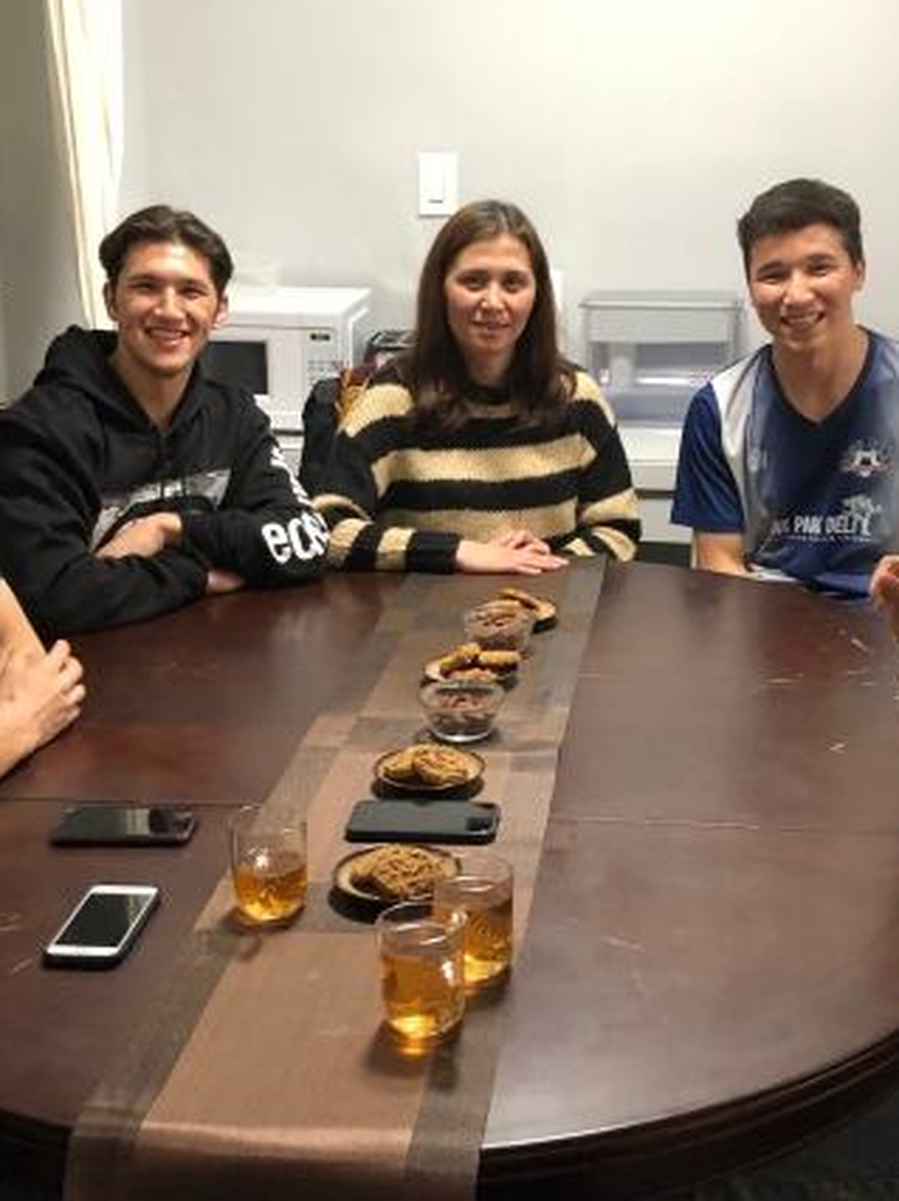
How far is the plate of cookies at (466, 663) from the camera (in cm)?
194.8
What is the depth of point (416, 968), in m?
1.204
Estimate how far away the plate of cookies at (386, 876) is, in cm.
140.3
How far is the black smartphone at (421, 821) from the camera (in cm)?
152.9
